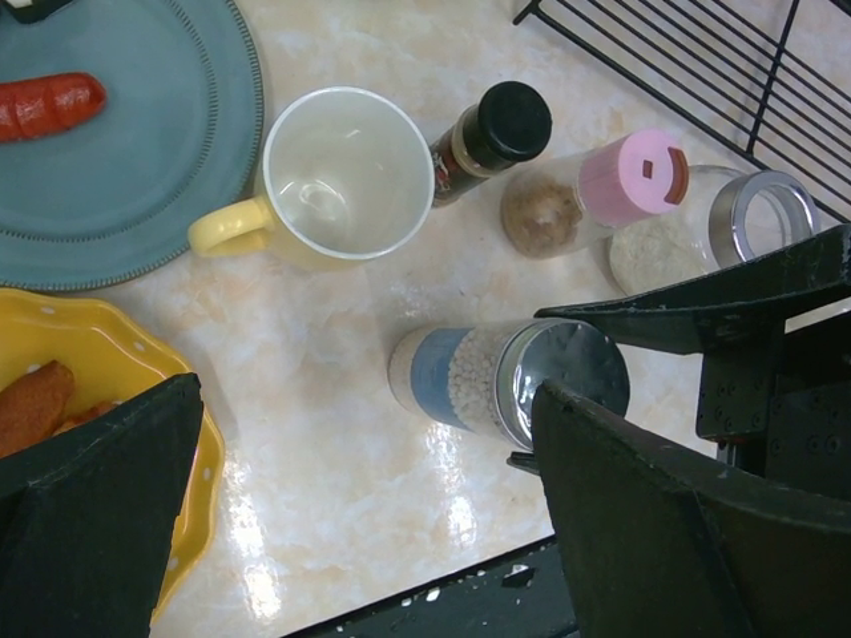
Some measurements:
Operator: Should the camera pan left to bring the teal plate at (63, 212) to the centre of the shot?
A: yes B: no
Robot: A
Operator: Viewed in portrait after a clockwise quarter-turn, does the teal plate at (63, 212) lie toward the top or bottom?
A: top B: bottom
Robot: A
